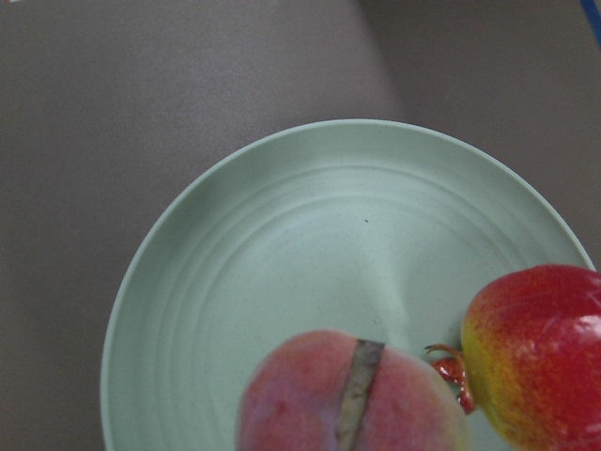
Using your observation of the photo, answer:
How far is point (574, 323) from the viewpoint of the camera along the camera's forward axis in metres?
0.15

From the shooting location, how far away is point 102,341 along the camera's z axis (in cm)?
20.7

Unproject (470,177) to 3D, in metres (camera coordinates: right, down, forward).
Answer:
(0.089, -0.025, 0.227)

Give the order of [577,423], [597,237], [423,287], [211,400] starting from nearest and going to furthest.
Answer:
[577,423]
[211,400]
[423,287]
[597,237]

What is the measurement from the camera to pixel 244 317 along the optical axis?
21.0 cm

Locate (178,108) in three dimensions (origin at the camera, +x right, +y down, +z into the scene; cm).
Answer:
(-6.7, -6.3, 23.8)

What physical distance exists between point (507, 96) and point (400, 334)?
15.9cm

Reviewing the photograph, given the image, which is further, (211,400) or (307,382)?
(211,400)

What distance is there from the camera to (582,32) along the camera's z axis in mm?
280

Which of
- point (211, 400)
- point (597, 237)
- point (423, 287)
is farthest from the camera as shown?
point (597, 237)

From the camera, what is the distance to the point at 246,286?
8.41 inches

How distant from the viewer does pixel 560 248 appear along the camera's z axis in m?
0.22

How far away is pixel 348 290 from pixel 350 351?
52 mm

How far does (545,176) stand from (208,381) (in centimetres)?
21.7

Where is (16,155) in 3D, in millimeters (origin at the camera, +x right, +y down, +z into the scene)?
(-147, -35, 223)

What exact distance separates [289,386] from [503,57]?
23.5 centimetres

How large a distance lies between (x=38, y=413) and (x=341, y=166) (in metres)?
0.18

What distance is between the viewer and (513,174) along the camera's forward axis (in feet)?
0.72

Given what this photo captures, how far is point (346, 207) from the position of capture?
8.99 inches

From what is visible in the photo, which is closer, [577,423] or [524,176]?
[577,423]

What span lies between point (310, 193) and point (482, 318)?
101 mm

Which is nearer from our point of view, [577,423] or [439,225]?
[577,423]

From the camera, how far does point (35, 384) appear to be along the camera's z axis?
19.9 cm
